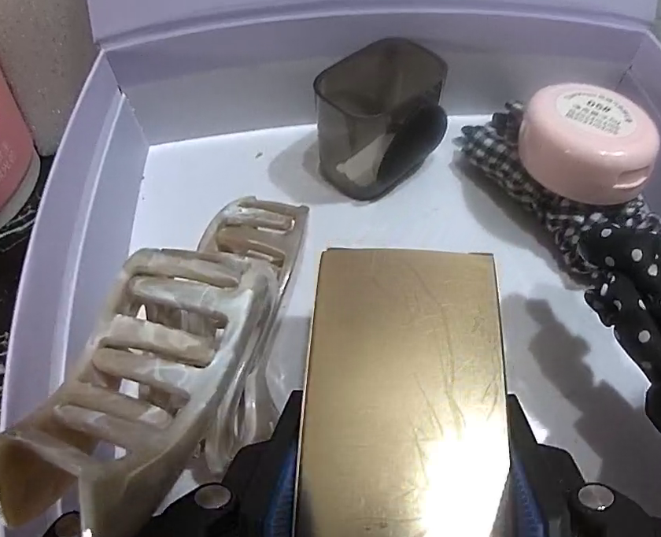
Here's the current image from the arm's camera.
1. Range to pixel (567, 228)? (Unit: millimeters)
About 151mm.
2. What's the depth to pixel (360, 276)? (Unit: millimeters)
I'd estimate 115mm.
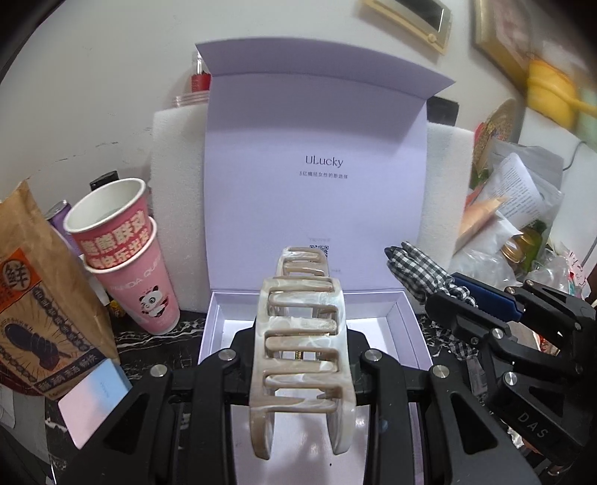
3. Range to pixel (323, 341)? (Unit: millimeters)
About 77mm.
4. What's the depth to pixel (169, 110)? (Unit: millimeters)
I'd estimate 169mm.
